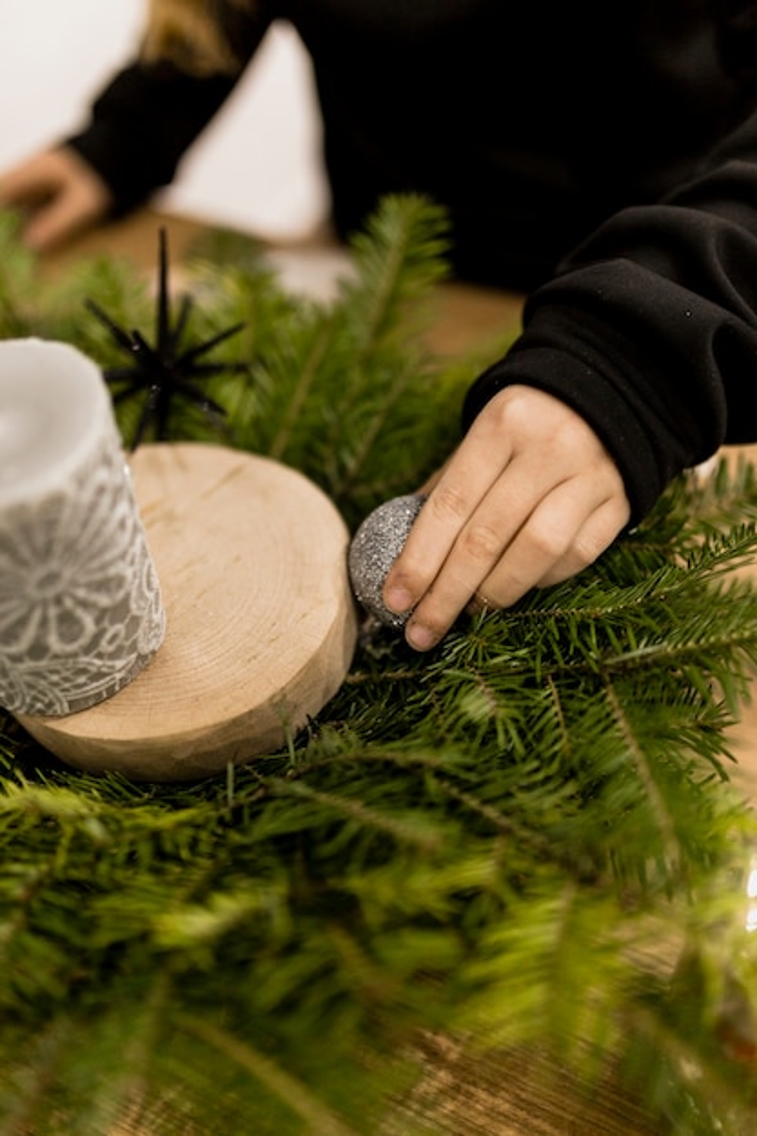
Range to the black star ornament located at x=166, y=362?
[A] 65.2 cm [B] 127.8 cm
[A] 65.2 cm

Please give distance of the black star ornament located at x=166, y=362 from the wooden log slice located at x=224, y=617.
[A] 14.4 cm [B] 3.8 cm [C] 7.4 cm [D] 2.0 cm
[A] 14.4 cm

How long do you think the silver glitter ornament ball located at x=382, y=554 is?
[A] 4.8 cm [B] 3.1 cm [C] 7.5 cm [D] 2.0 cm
[A] 4.8 cm

